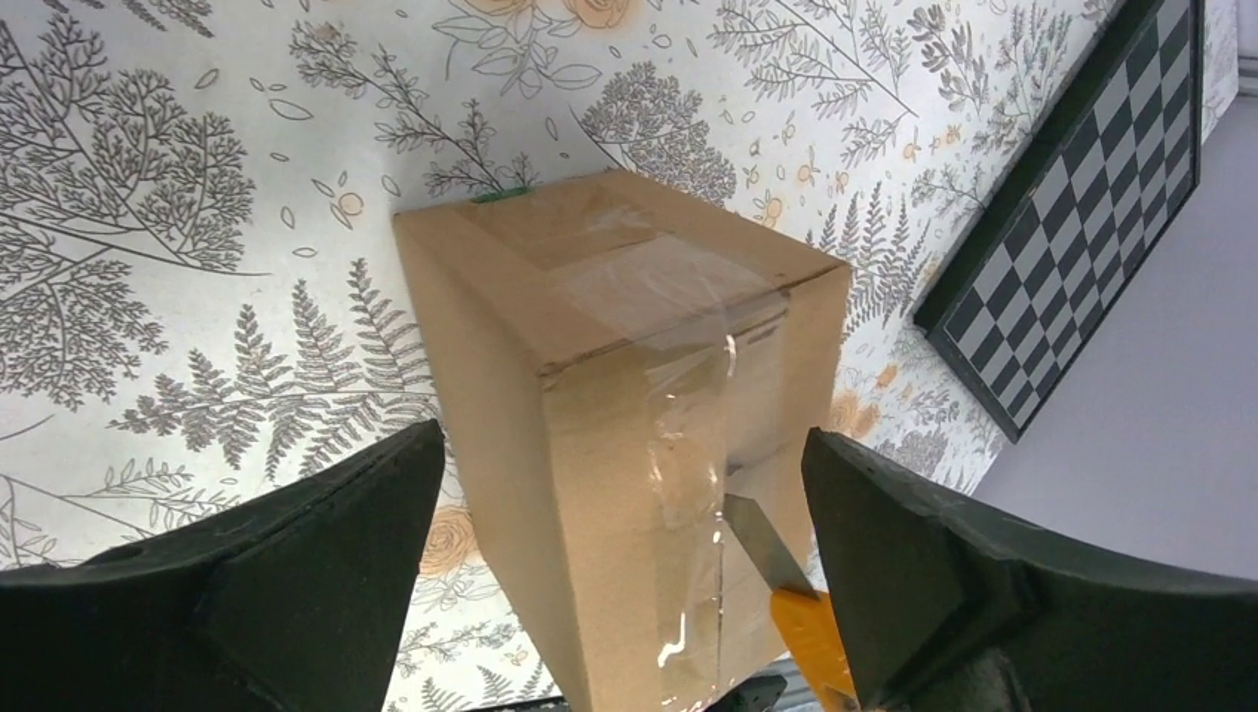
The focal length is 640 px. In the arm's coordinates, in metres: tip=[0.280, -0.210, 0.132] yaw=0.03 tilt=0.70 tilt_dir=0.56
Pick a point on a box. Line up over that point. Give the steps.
Box: at (631, 319)
Going straight down, the gripper lands at: (618, 439)
Offset right in the image ≈ 0.010 m
Offset up in the image ≈ 0.025 m
Image right, in the arm's axes = (cos(yaw), sin(yaw)) = (cos(0.03), sin(0.03)) = (1.000, 0.030)
Image up, in the arm's axes = (-sin(yaw), cos(yaw)) = (-0.030, 1.000)
Move = offset right * image right + offset up * image up = 0.010 * (1.000, 0.030) + 0.025 * (-0.030, 1.000) = (0.009, 0.025) m
Goal = tip + move = (0.280, -0.210) + (0.009, 0.025) = (0.289, -0.185) m
Distance to move = sqrt(0.009^2 + 0.025^2) = 0.027 m
Lined up already (within 0.02 m)? 0.027 >= 0.02, so no
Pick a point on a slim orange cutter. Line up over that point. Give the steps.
Slim orange cutter: at (801, 611)
Going straight down, the gripper lands at: (618, 439)
Offset right in the image ≈ 0.033 m
Offset up in the image ≈ -0.051 m
Image right, in the arm's axes = (cos(yaw), sin(yaw)) = (cos(0.03), sin(0.03)) = (1.000, 0.030)
Image up, in the arm's axes = (-sin(yaw), cos(yaw)) = (-0.030, 1.000)
Move = offset right * image right + offset up * image up = 0.033 * (1.000, 0.030) + (-0.051) * (-0.030, 1.000) = (0.035, -0.050) m
Goal = tip + move = (0.280, -0.210) + (0.035, -0.050) = (0.315, -0.260) m
Distance to move = sqrt(0.035^2 + (-0.050)^2) = 0.061 m
Lined up already (within 0.02 m)? 0.061 >= 0.02, so no
